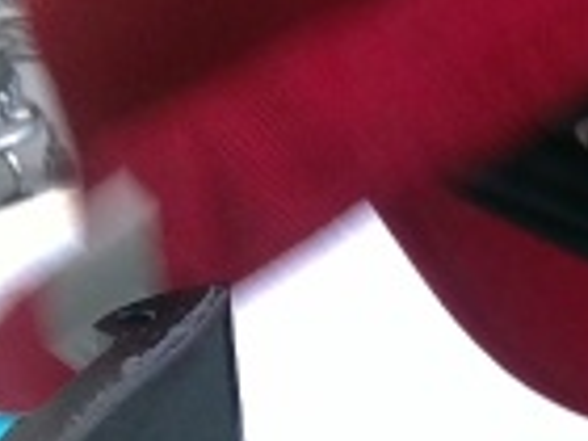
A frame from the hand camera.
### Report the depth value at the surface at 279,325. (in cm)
Around 47.1 centimeters

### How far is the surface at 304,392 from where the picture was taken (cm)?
Around 42.4 centimeters

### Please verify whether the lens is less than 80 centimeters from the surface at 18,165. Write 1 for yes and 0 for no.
0

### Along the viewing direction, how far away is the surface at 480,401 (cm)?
Around 41.5 centimeters

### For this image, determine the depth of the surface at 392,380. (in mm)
Around 430 millimeters

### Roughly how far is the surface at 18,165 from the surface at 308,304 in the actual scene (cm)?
Around 158.4 centimeters

